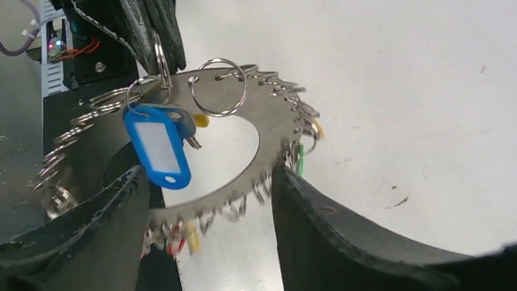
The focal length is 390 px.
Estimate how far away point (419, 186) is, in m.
0.39
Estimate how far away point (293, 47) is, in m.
0.51
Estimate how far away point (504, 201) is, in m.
0.37
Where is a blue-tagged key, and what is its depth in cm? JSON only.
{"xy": [150, 126], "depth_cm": 15.3}
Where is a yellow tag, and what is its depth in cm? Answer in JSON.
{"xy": [200, 117], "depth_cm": 15.8}
